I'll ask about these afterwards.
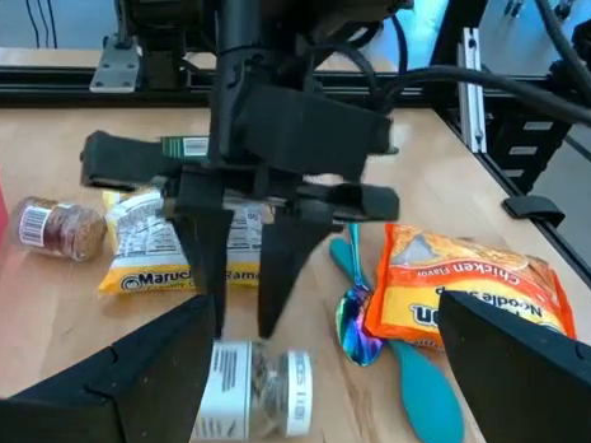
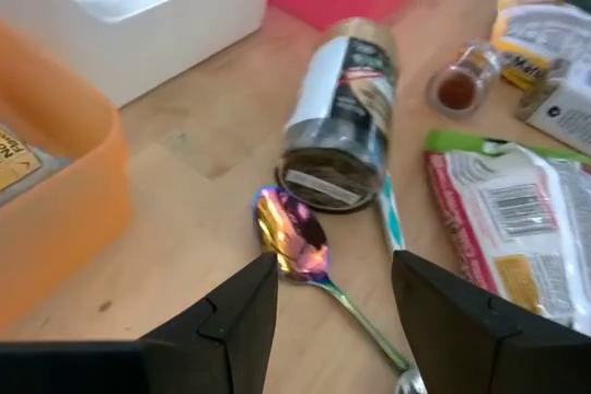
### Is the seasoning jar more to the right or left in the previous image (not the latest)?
Left.

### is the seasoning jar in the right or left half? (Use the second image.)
Right.

